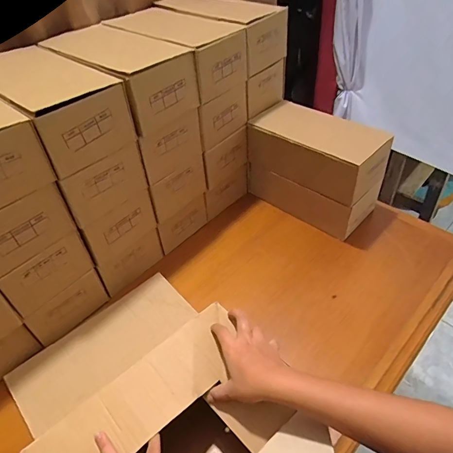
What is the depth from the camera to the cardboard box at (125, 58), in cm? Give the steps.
Edges: (40, 43), (198, 106)
Physical size across the view ≈ 30.6 cm
Apparent size = sqrt((198 - 40)^2 + (106 - 43)^2) = 170 px
Focal length ≈ 370 px
Distance from the camera = focal length * physical size / apparent size = 370 * 30.6 / 170 = 66.6 cm
